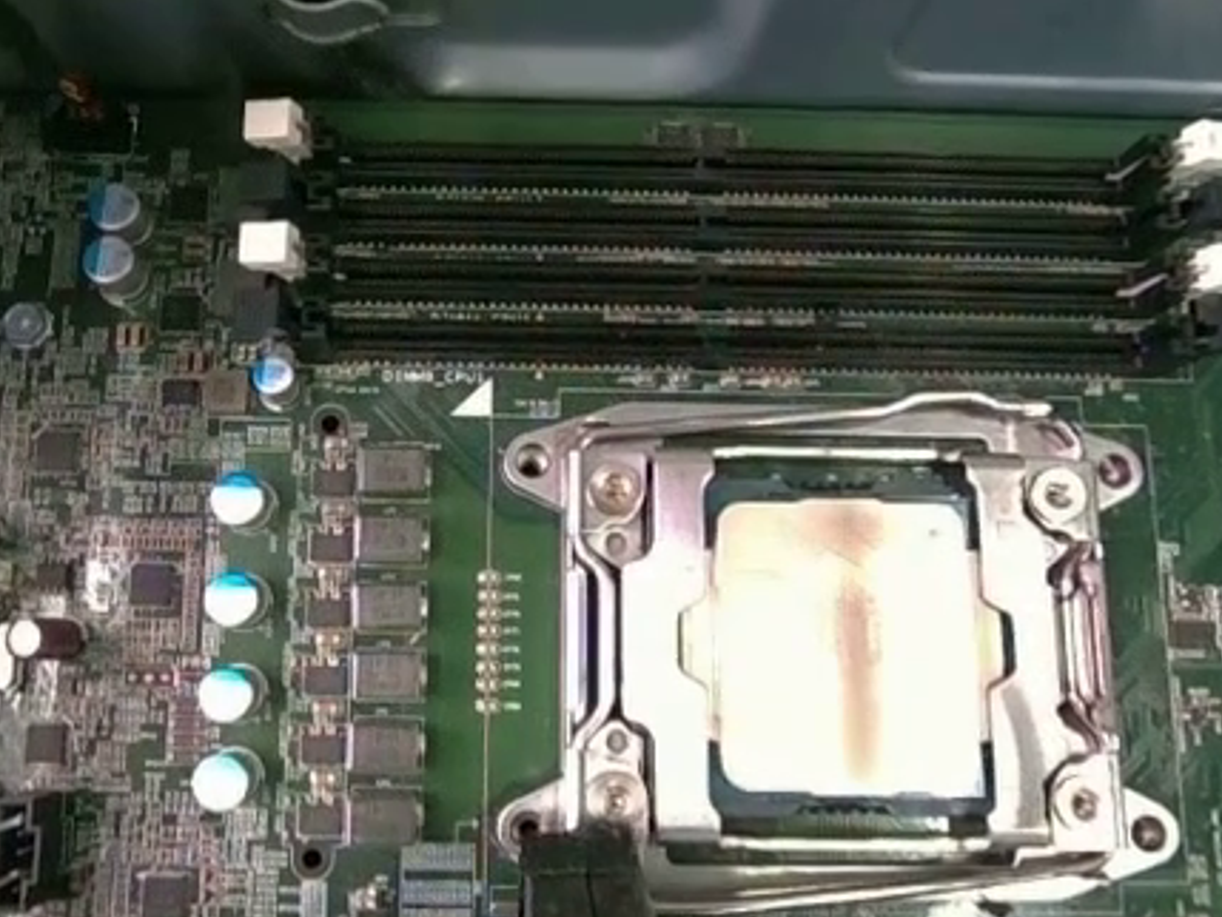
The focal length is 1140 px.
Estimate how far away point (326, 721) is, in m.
0.17
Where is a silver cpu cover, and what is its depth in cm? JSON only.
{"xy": [838, 659], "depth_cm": 16.7}
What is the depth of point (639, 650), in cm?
16.9
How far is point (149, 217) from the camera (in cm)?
18.3
